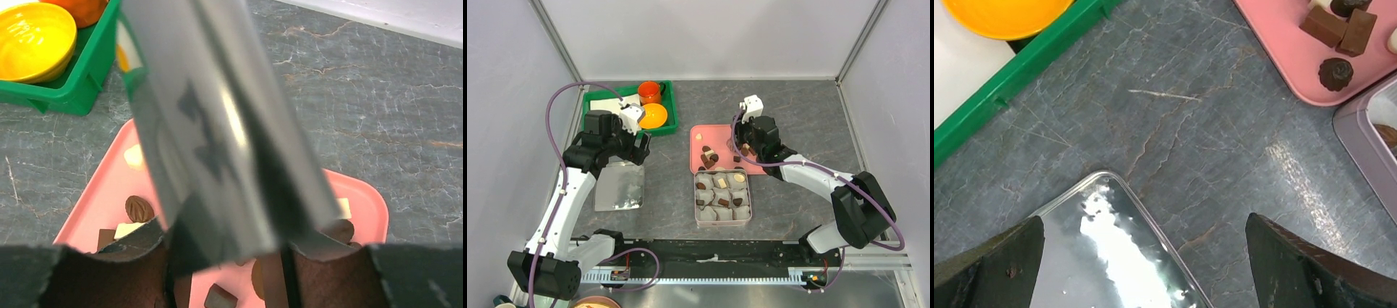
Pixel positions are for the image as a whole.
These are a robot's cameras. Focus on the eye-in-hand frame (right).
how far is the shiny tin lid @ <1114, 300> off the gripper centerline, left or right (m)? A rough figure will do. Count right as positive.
-0.03
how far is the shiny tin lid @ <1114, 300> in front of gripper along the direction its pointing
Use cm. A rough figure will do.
5
